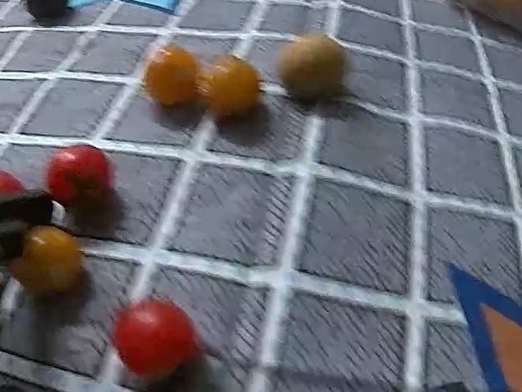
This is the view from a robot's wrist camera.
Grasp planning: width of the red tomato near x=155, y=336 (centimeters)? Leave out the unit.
1.9
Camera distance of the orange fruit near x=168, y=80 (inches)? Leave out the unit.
6.7
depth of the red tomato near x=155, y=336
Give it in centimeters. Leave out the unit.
11.0
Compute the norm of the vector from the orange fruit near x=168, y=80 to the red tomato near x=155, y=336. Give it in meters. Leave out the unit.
0.103
